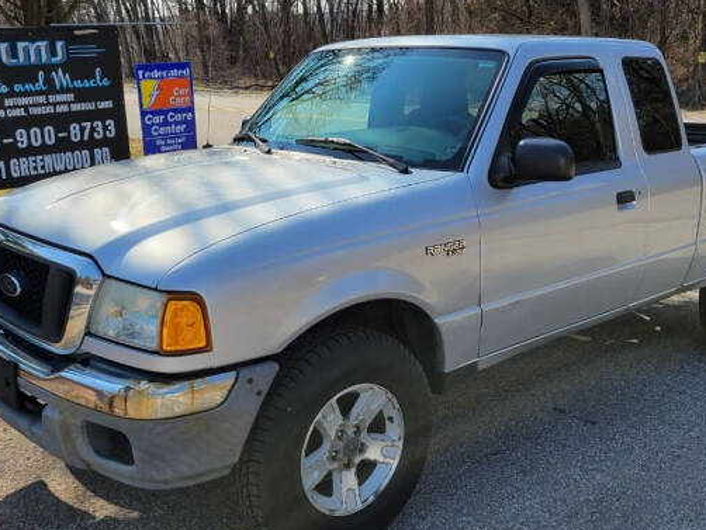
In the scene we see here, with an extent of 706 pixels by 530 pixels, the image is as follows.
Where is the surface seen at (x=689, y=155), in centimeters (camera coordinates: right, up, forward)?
(183, 60, 454)

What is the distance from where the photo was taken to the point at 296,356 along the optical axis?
2.86 metres

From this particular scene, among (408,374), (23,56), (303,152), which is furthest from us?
(23,56)

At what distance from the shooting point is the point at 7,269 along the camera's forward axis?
3.17 m

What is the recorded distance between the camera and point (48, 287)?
285cm

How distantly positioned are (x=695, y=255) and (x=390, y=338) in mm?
2339

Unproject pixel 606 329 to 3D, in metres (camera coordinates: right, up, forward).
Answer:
(1.70, -0.43, 5.66)

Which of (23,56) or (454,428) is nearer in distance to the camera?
(454,428)

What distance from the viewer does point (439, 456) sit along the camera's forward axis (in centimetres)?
385

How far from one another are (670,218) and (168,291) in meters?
2.88

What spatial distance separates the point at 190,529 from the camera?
325 cm

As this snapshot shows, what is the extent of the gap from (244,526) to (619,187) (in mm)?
2342

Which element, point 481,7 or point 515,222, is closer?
point 515,222

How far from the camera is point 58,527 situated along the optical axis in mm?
3241

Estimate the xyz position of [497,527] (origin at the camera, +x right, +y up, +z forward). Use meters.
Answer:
(0.56, -1.02, 3.29)

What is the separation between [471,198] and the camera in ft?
11.0

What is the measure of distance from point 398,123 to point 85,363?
1823 millimetres

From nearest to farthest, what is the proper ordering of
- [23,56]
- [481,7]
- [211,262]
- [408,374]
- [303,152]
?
1. [211,262]
2. [408,374]
3. [303,152]
4. [23,56]
5. [481,7]

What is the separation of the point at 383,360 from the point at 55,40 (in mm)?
4629

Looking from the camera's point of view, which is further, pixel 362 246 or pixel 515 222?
pixel 515 222

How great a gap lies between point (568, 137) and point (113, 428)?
2.45m

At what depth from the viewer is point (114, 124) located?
6.87 meters

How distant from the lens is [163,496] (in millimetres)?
3493
